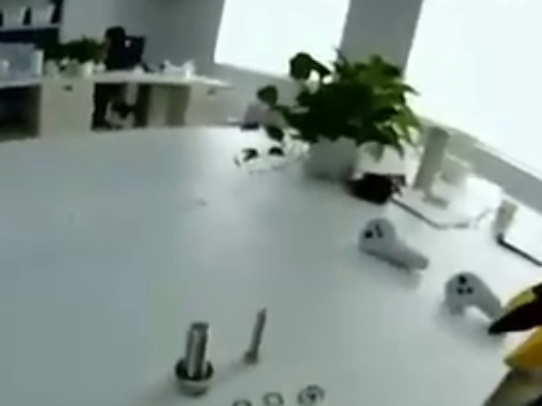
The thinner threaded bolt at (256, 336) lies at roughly 39 cm from the camera.
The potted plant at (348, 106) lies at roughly 104 cm from the camera.
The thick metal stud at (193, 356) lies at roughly 34 cm from the camera.
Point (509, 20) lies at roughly 217 cm from the camera.
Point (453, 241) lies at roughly 93 cm from the camera.
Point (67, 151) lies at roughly 99 cm from the camera.
